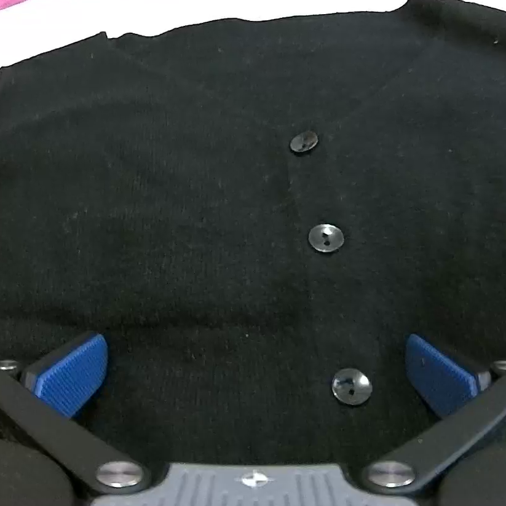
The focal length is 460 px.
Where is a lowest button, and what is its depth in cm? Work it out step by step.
Pixel: (350, 385)
Edges: (337, 401), (364, 374)
Apparent span = sqrt((364 - 337)^2 + (401 - 374)^2) = 38 px
Physical span: about 1.0 cm
Depth = focal length * physical span / apparent span = 460 * 1.0 / 38 = 12.1 cm
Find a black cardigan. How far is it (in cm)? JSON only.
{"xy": [195, 189], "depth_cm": 17.7}
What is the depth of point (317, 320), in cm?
13.4
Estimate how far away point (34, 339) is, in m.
0.131
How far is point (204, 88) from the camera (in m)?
0.232
